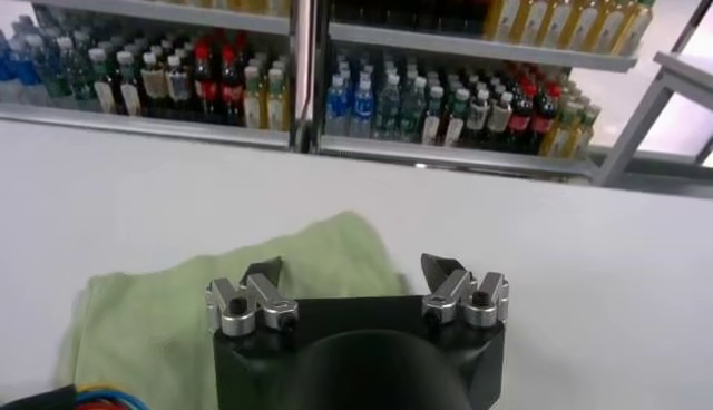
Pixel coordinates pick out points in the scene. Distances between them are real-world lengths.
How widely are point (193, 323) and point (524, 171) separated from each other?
1.169m

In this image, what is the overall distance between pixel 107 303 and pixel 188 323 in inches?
1.74

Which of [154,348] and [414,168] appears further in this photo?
[414,168]

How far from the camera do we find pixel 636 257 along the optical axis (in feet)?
0.876

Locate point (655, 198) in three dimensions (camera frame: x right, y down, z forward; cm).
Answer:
(27.0, -1.0, 33.6)

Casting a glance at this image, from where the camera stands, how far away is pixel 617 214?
308mm

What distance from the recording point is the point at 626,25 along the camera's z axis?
101.0 cm

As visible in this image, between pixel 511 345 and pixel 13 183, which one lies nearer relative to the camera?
pixel 511 345

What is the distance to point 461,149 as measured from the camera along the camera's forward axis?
1158 millimetres

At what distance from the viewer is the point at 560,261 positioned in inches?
9.99

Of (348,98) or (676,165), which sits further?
(676,165)

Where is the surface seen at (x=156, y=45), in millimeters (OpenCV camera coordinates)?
(-643, -517, 1155)

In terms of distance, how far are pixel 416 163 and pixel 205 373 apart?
40.48 inches

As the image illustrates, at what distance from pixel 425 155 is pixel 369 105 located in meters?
0.228

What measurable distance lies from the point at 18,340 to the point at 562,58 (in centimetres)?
123.5

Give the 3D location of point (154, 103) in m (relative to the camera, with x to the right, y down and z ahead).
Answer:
(-0.630, -0.324, 1.120)

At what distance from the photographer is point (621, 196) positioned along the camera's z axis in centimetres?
33.0

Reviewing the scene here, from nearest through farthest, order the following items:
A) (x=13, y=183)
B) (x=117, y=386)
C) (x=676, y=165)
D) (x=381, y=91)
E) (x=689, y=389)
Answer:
(x=117, y=386) → (x=689, y=389) → (x=13, y=183) → (x=381, y=91) → (x=676, y=165)

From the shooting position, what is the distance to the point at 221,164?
0.293m

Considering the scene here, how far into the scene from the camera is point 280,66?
3.668 ft

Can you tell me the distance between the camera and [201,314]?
0.190 metres

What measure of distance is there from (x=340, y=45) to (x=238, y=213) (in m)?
1.151

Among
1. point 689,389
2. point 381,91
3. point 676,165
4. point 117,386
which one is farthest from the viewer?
point 676,165
